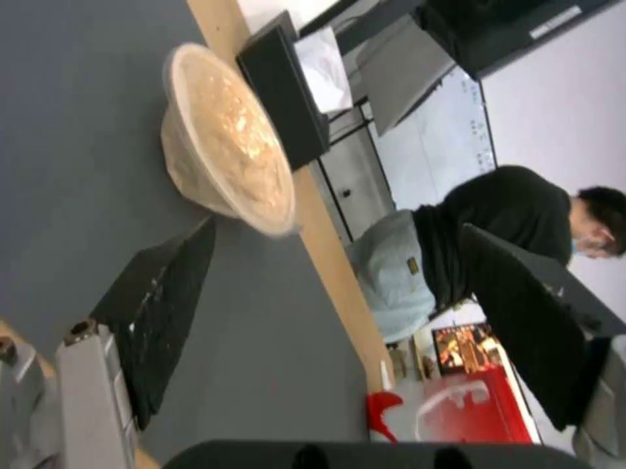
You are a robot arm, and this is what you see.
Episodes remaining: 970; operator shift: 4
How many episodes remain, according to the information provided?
There are 970 episodes remaining.
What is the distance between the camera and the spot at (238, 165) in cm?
39.3 cm
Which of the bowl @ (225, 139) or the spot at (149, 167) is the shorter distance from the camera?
the spot at (149, 167)
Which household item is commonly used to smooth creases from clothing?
A clothes iron
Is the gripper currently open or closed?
The gripper is open.
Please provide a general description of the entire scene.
A pale, round container with a glossy top rests on a dark grey table with a light wooden edge, between the black fingers of a gripper. Beyond the table, a person in a black top and light grey trousers stands in a room with a whiteboard. A red and white object and a lit screen are also visible, and the view is tilted.
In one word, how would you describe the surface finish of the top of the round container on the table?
Shiny
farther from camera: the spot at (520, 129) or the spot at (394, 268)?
the spot at (520, 129)
